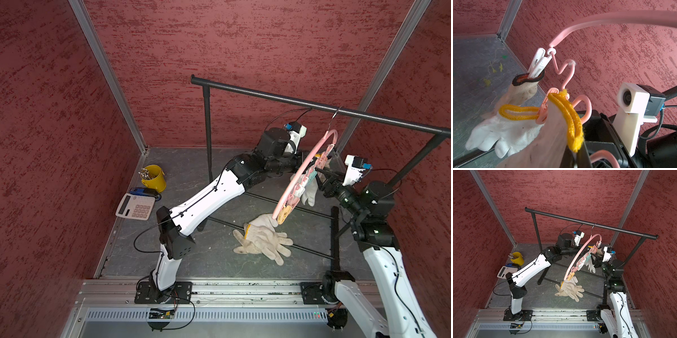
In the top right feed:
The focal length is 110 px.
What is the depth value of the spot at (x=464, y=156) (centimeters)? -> ~35.8 cm
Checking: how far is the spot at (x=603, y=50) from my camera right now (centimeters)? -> ~44.8 cm
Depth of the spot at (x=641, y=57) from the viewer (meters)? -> ~0.391 m
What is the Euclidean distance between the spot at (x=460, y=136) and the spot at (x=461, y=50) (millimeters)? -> ~310 mm
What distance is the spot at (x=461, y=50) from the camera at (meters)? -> ~0.487 m
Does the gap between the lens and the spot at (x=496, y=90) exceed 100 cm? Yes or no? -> no
